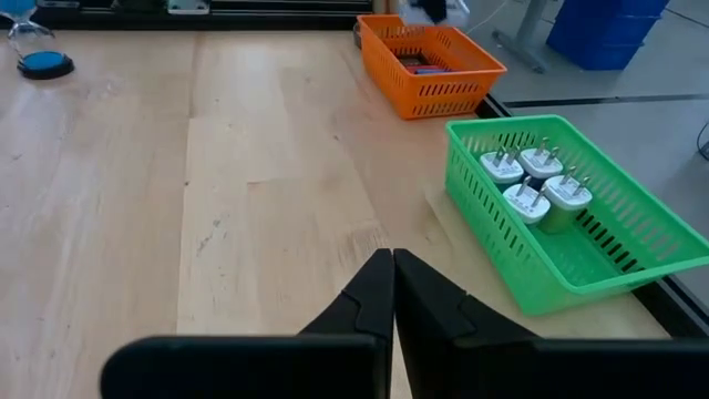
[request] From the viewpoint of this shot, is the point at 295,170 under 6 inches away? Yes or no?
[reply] No.
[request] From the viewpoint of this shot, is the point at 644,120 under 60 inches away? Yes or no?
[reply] No.
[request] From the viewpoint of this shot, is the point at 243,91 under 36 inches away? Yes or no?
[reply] Yes.
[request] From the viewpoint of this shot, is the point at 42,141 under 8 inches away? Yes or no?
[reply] No.
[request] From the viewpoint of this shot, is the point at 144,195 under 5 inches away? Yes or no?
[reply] No.
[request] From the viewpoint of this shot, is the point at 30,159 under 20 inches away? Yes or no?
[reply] Yes.
